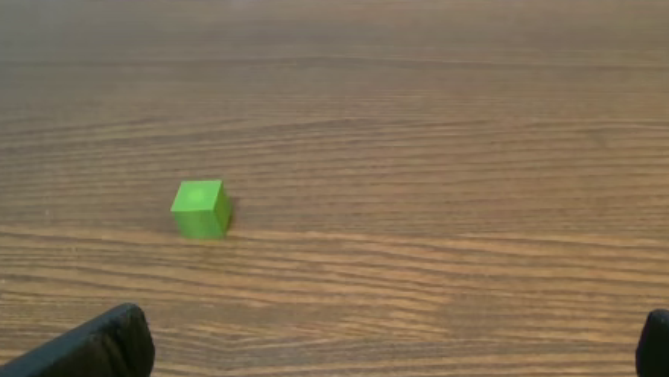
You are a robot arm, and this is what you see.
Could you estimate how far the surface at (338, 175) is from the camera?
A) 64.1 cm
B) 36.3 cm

B

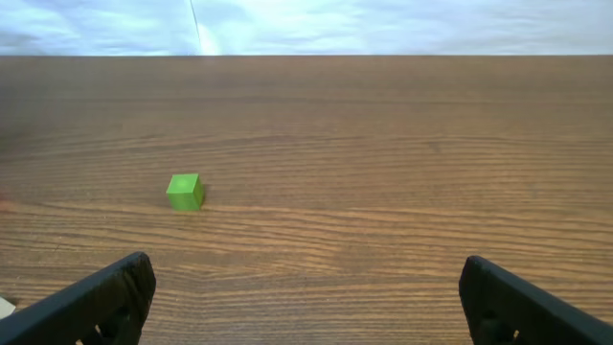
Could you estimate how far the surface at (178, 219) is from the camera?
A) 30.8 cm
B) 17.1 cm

A

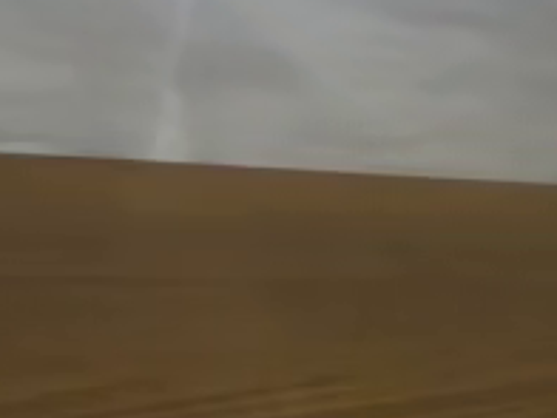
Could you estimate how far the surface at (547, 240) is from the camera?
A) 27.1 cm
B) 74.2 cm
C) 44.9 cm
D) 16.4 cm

B

